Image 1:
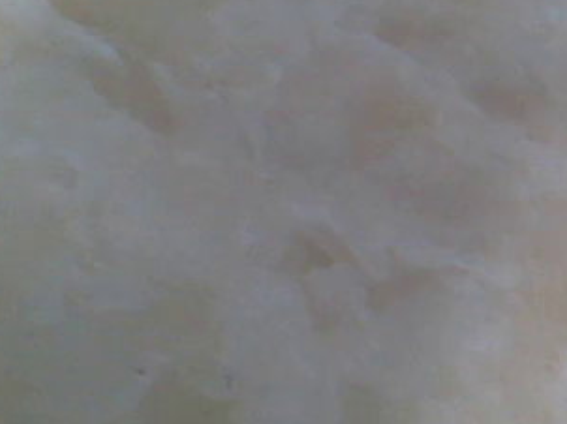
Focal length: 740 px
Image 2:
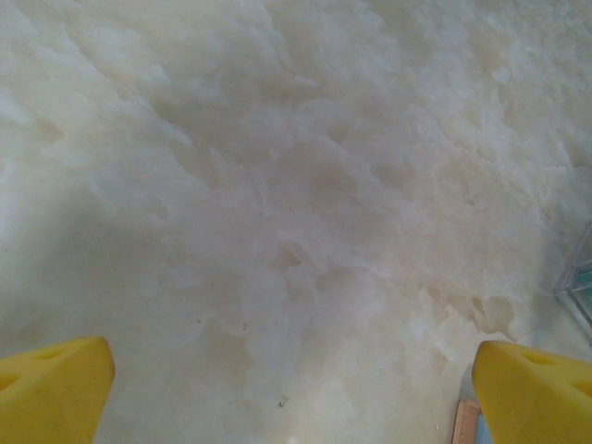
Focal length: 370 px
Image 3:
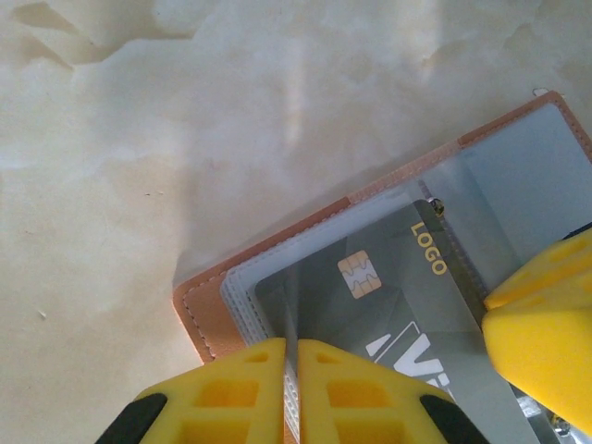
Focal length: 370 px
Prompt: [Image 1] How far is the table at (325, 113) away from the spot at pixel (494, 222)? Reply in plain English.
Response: The spot at pixel (494, 222) lies at a distance from the table at (325, 113) of about 61mm.

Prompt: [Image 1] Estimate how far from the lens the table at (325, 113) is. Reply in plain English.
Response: The table at (325, 113) sits 218mm from the camera.

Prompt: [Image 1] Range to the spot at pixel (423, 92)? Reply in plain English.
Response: The distance between the lens and the spot at pixel (423, 92) is 231mm.

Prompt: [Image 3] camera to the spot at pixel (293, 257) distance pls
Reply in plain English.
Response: The distance from the camera to the spot at pixel (293, 257) comes out to 100mm.

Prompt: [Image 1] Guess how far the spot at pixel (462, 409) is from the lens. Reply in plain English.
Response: Relative to the camera, the spot at pixel (462, 409) sits at a depth of 197mm.

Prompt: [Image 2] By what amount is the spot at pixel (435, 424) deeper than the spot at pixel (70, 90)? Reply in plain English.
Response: The distance from the camera to the spot at pixel (435, 424) exceeds that to the spot at pixel (70, 90) by 36mm.

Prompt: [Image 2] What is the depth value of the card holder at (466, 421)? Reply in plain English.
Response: The distance between the lens and the card holder at (466, 421) is 205mm.

